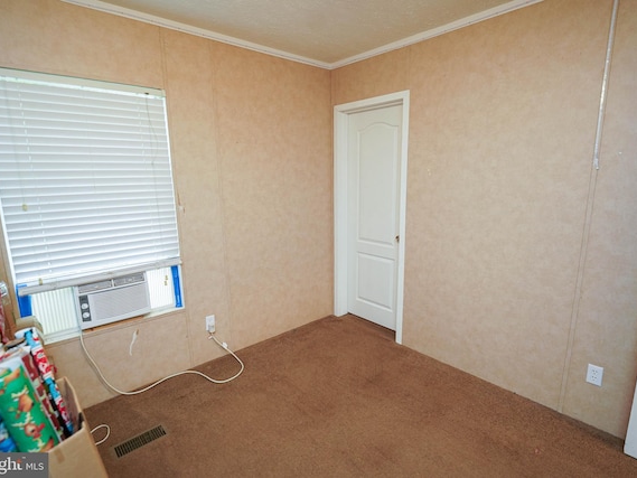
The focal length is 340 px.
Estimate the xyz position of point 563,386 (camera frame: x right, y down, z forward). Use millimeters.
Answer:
(1518, 914, 2033)

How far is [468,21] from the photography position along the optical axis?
7.15 ft

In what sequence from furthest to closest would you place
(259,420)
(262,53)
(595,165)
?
(262,53), (259,420), (595,165)

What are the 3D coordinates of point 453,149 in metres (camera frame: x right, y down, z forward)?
(0.98, -0.64, 2.39)

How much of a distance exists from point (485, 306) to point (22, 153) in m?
3.02

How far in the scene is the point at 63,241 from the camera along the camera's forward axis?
82.5 inches

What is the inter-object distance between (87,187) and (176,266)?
763mm

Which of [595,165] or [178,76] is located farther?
[178,76]

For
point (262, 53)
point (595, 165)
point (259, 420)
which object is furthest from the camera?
point (262, 53)

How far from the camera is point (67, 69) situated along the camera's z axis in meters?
1.99

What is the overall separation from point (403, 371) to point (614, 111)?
6.89ft

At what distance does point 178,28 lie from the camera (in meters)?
2.30

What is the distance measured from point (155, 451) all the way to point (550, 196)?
270 centimetres

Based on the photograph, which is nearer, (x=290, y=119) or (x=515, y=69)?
(x=515, y=69)

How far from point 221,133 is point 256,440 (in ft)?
6.92

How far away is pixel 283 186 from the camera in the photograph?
10.00 feet

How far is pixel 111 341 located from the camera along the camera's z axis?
231 cm

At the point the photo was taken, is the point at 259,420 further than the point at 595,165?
Yes

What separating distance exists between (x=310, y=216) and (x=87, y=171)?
180 cm

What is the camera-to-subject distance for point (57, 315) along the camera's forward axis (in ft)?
7.07

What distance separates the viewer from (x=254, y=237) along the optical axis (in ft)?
9.59

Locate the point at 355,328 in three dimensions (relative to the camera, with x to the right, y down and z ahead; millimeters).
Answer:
(370, 887, 3325)

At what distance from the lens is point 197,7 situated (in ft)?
6.80
